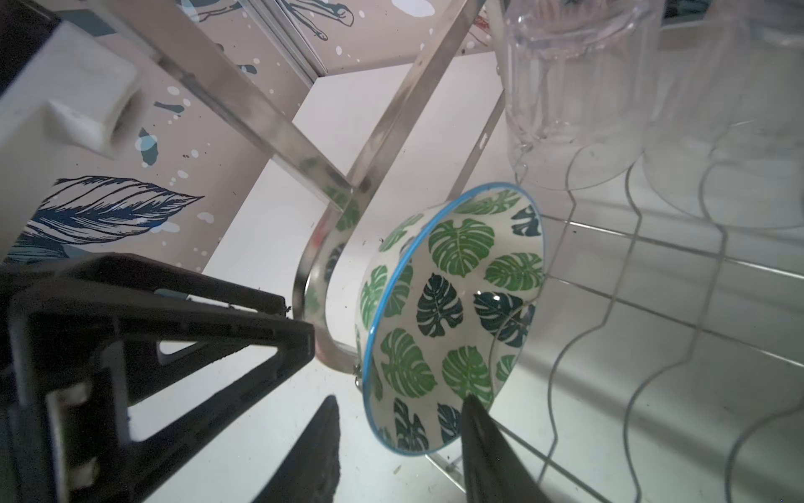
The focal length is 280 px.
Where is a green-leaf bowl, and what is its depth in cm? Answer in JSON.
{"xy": [453, 278], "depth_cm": 17.7}
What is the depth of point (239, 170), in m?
0.540
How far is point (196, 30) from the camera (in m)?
0.079
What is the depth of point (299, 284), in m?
0.131
